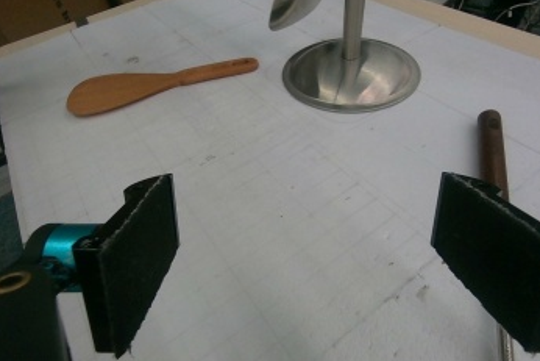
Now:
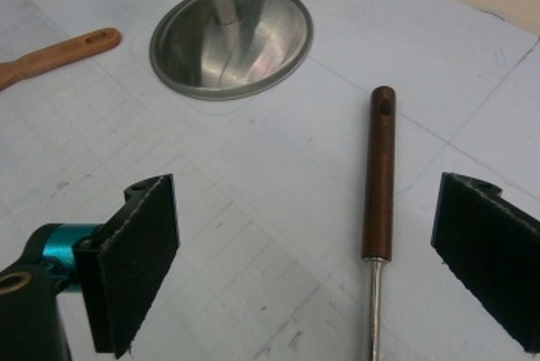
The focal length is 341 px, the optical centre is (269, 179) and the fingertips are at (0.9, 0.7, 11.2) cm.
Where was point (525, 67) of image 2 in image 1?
out of view
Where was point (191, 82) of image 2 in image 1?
[319, 97]
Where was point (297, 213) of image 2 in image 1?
[416, 196]
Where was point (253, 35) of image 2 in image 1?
[360, 70]
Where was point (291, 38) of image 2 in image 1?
[400, 76]
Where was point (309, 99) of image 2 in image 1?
[420, 119]
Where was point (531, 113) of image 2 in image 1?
out of view
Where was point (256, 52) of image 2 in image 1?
[364, 83]
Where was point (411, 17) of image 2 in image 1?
[506, 70]
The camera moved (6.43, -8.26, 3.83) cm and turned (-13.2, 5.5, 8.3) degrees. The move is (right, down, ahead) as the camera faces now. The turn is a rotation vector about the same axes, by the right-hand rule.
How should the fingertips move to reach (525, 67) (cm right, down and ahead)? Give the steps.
Match in image 1: out of view, so can't triangulate
Estimated depth ~ 25.3 cm
Right of the camera ~ 19.2 cm
Down from the camera ~ -8.4 cm
From the fingertips = (right, down, depth) - fingertips = (19.2, -8.4, 25.3) - (0.9, 0.7, 11.2) = (18.3, -9.1, 14.1) cm
Between the fingers? no
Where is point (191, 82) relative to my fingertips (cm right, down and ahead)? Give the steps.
Match in image 1: (319, 97)
Lens distortion: small
With the camera's turn undone = (319, 97) rotated by (13.2, -5.5, -8.3) degrees = (270, 4)
Disparity in x = 270 - 191 = 79 px
Pixels from centre = 270 - 269 = 1 px
Depth = (focal length * move right - pixels from centre * move ahead) / disparity = (341 * 6.43 - 1 * 3.83) / 79 = (2192.63 - 3.83) / 79 = 2188.8 / 79 = 27.7 cm
Right of the camera = (x - centre x) * depth / focal length = (191 - 269) * 27.7 / 341 = -6.3 cm
Down from the camera = (y - centre y) * depth / focal length = (82 - 179) * 27.7 / 341 = -7.9 cm
From the fingertips = (right, down, depth) - fingertips = (-6.3, -7.9, 27.7) - (0.9, 0.7, 11.2) = (-7.2, -8.6, 16.5) cm
Between the fingers? no
